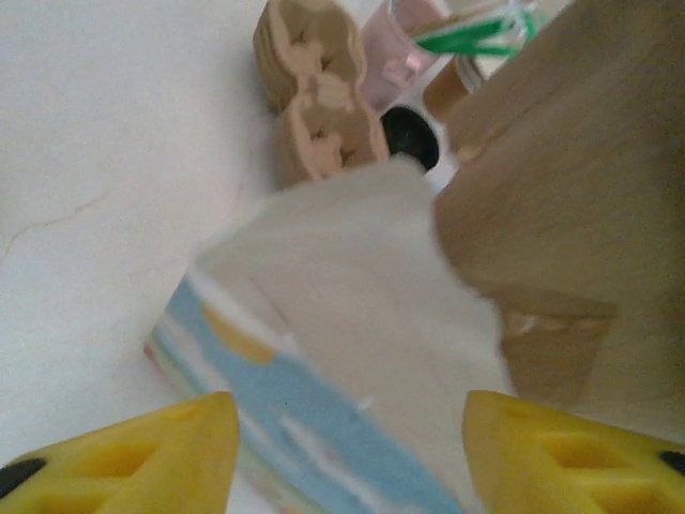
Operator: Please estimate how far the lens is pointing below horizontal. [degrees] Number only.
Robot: 55
